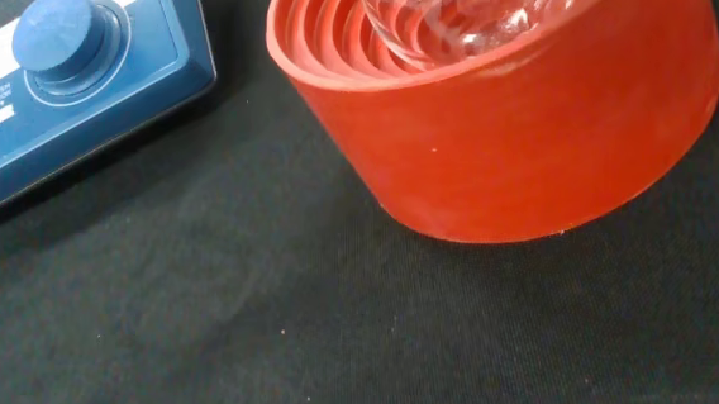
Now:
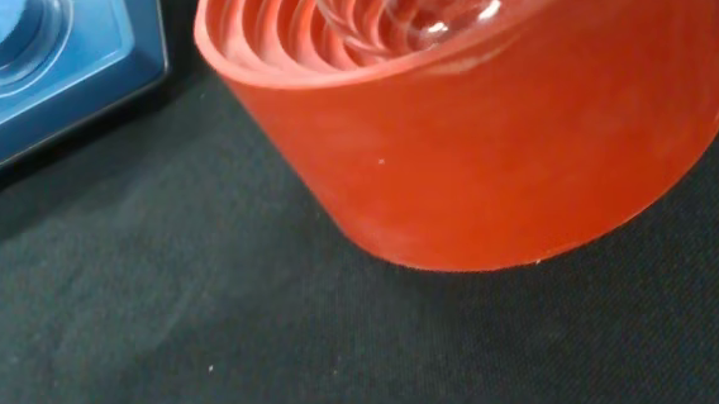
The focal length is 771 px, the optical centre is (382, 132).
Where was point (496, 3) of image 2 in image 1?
[521, 15]
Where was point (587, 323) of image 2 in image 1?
[606, 280]
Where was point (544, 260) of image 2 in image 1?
[567, 230]
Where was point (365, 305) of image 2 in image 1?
[414, 274]
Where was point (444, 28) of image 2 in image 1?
[477, 37]
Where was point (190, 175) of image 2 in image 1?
[244, 171]
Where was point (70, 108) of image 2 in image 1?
[130, 114]
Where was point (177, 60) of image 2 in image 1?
[221, 70]
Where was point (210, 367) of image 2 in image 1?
[282, 332]
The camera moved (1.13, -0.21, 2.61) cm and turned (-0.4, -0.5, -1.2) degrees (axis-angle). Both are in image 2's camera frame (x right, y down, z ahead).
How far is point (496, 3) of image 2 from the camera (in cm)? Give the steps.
In image 1: (521, 15)
Lens distortion: small
Corrected for the turn = (521, 15) rotated by (0.4, 0.5, 1.2) degrees = (531, 12)
Disparity in x = 531 − 496 = 35 px
Pixels from centre = 531 − 382 = 149 px
Depth = (focal length × move right − pixels from centre × move ahead) ÷ disparity = (771 × 1.13 − 149 × 2.61) ÷ 35 = (871.23 − 388.89) ÷ 35 = 482.34 ÷ 35 = 13.8 cm
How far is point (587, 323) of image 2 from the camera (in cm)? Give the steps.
In image 1: (606, 280)
Lens distortion: small
Corrected for the turn = (606, 280) rotated by (0.4, 0.5, 1.2) degrees = (610, 280)
Disparity in y = 280 − 323 = -43 px
Pixels from centre = 280 − 132 = 148 px
Depth = (focal length × move down − pixels from centre × move ahead) ÷ disparity = (771 × (-0.21) − 148 × 2.61) ÷ (-43) = (-161.91 − 386.28) ÷ (-43) = -548.19 ÷ (-43) = 12.7 cm
